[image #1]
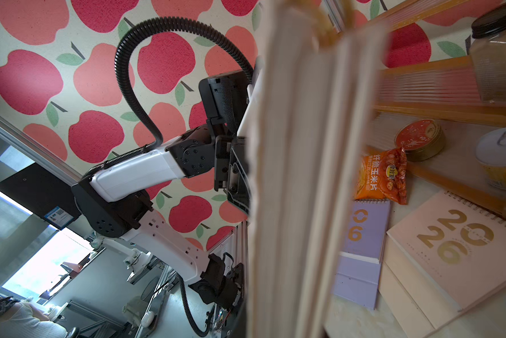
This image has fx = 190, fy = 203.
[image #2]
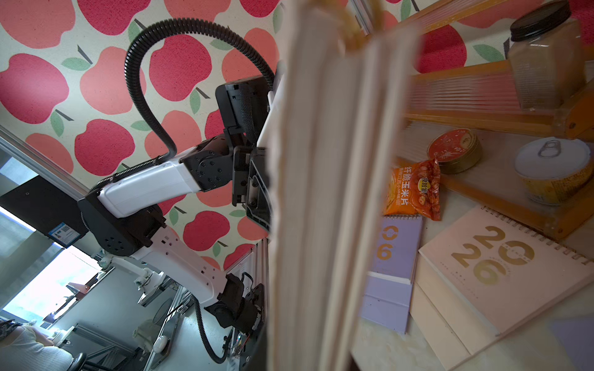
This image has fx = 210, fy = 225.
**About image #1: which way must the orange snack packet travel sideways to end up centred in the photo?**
left

